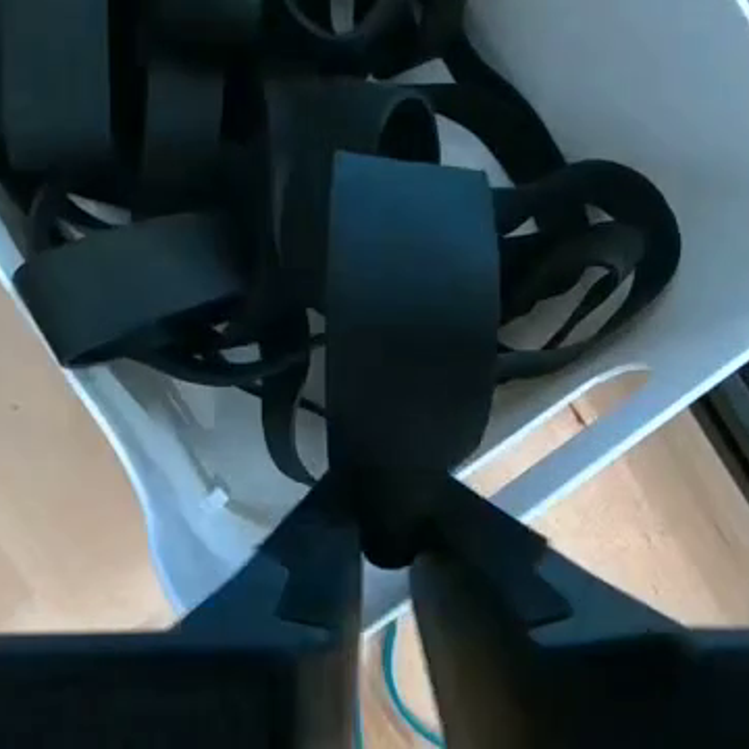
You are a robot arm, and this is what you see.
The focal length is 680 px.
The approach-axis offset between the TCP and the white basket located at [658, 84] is 52 mm.
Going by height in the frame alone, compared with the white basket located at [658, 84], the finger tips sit lower.
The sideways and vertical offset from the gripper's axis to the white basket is 56 mm right and 63 mm up.
